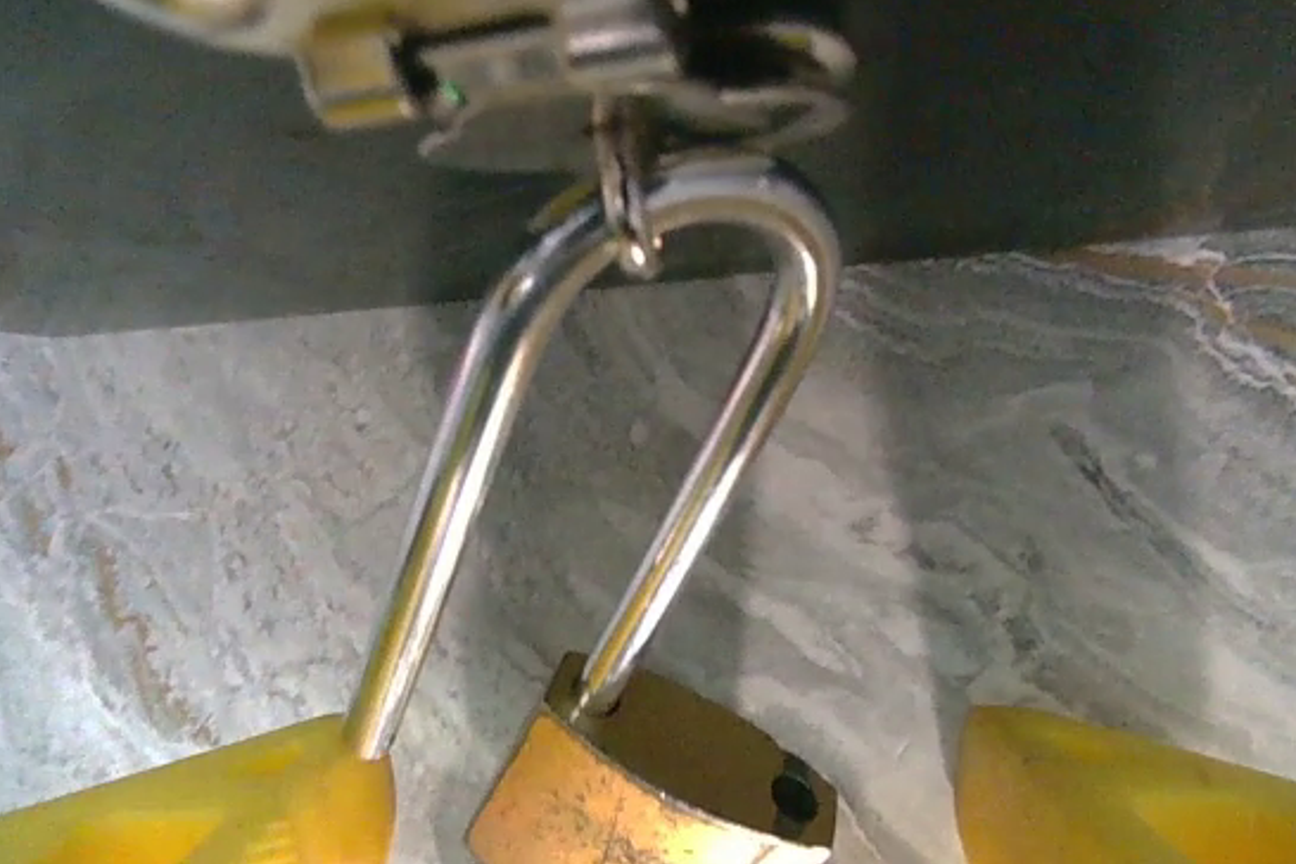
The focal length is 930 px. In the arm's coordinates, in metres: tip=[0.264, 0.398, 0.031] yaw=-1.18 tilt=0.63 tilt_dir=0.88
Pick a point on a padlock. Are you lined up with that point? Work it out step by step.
Padlock: at (639, 820)
Spot straight below the gripper: (678, 755)
Error right in the picture ≈ 0.000 m
Error up in the picture ≈ -0.003 m
Picture right, in the arm's axes = (cos(yaw), sin(yaw)) = (cos(-1.18), sin(-1.18)) = (0.381, -0.925)
Picture up, in the arm's axes = (-sin(yaw), cos(yaw)) = (0.925, 0.381)
Move = error right × picture right + error up × picture up = 0.000 × (0.381, -0.925) + (-0.003) × (0.925, 0.381) = (-0.003, -0.001) m
New position = tip + move = (0.264, 0.398) + (-0.003, -0.001) = (0.261, 0.397) m
Distance to move = √((-0.003)² + (-0.001)²) = 0.003 m
Lined up (within 0.02 m)? 0.003 < 0.02, so yes
